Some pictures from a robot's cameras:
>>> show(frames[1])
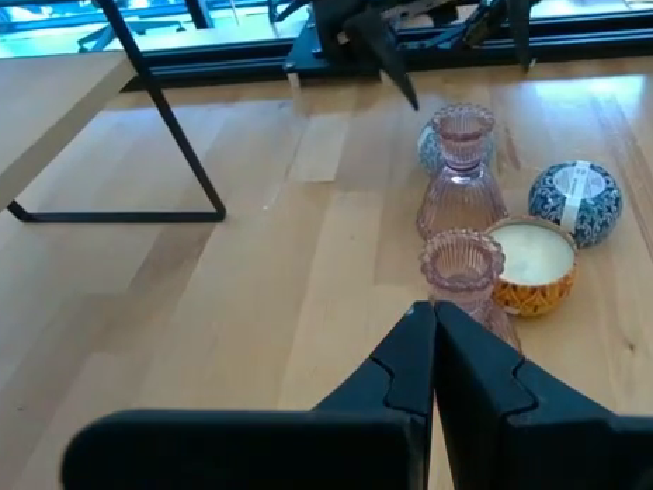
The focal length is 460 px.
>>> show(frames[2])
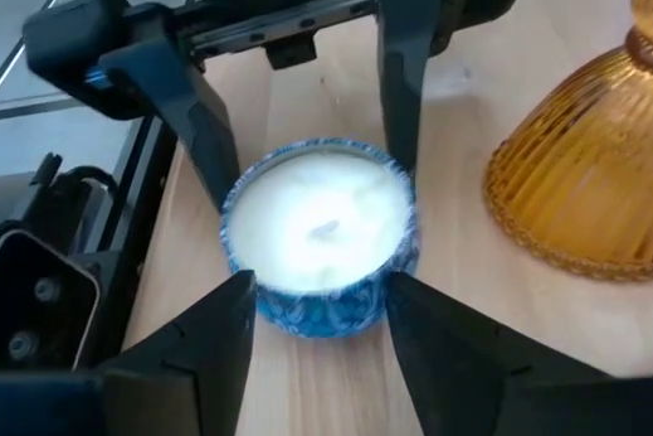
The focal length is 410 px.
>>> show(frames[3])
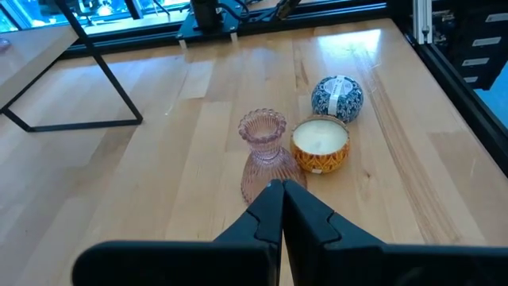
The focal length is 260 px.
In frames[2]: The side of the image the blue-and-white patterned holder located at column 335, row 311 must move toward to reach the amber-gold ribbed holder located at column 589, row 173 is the right.
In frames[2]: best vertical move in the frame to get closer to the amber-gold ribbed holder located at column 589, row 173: up
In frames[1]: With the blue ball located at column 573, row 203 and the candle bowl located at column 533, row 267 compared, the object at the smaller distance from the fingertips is the candle bowl.
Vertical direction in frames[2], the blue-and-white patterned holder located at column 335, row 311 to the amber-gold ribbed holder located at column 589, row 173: up.
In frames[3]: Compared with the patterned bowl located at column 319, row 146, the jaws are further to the left in the image.
